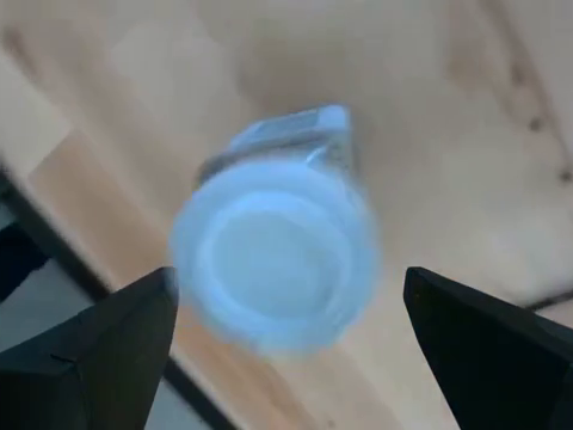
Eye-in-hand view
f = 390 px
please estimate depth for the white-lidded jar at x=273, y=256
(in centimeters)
Approximately 8.4 cm.
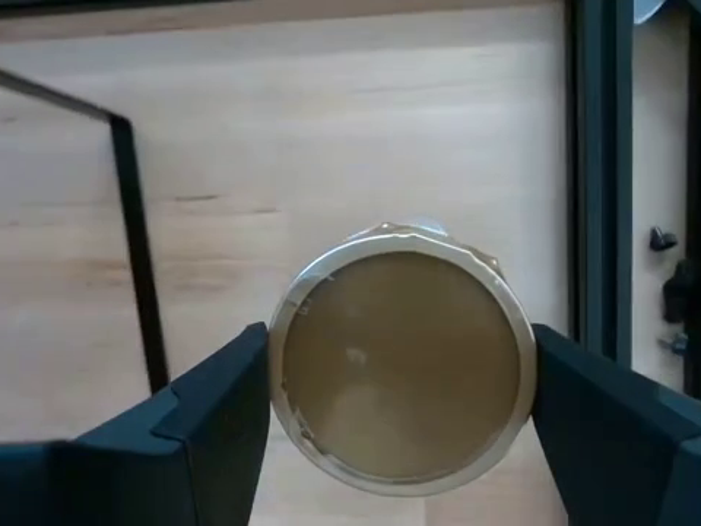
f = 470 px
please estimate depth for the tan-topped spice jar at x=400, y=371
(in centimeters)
Approximately 9.6 cm.
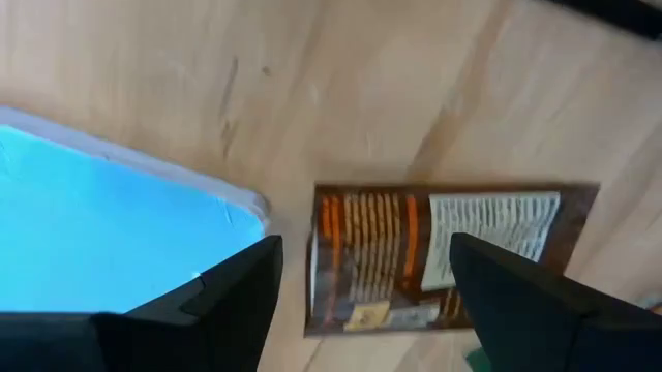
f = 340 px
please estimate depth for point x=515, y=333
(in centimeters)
Approximately 7.4 cm.
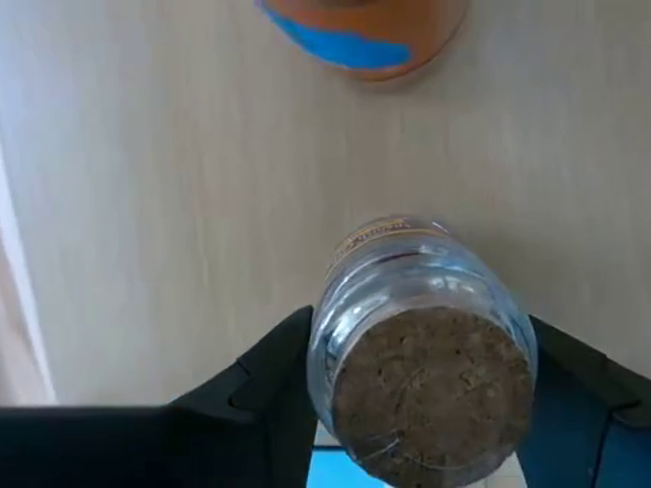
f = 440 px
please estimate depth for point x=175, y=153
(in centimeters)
Approximately 13.1 cm.
